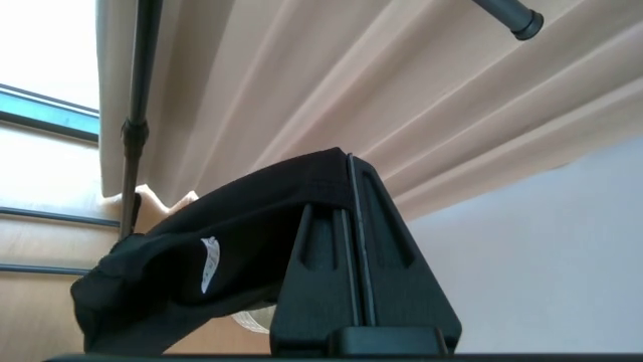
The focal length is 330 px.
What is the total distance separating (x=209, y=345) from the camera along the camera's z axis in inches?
43.01

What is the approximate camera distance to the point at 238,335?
1.17m

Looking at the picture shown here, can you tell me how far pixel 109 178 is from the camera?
100.1cm
